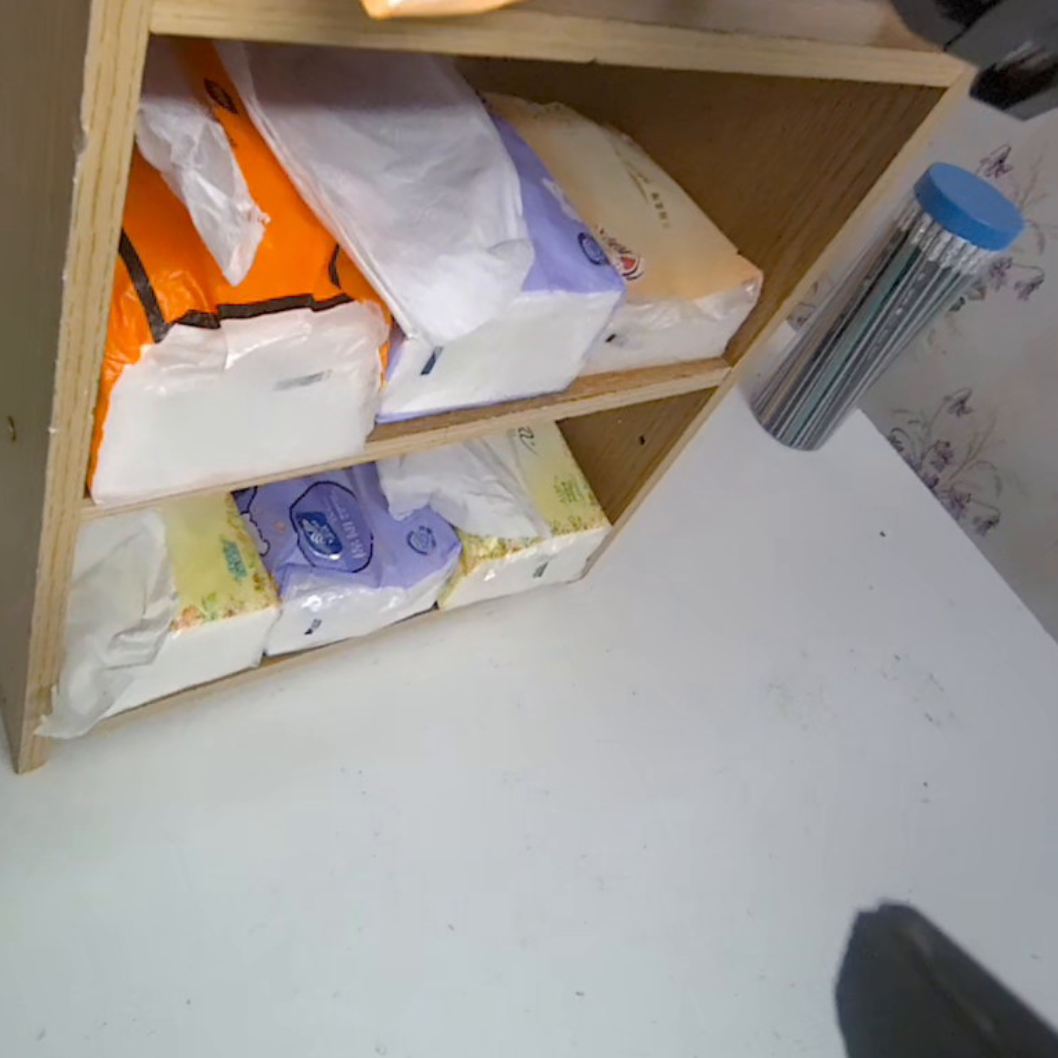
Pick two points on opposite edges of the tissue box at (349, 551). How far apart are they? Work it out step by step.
Real size ≈ 9.0 cm
Endpoints: (269, 570), (451, 529)
Apparent size = √((451 - 269)² + (570 - 529)²) = 187 px
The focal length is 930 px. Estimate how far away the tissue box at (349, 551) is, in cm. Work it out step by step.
Depth = focal length × real size / apparent size = 930 × 9.0 / 187 = 44.8 cm
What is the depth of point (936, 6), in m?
0.17
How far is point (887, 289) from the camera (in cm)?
63.1
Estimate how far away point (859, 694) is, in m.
0.58
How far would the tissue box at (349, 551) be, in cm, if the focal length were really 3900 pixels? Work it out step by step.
Depth = focal length × real size / apparent size = 3900 × 9.0 / 187 = 187.7 cm
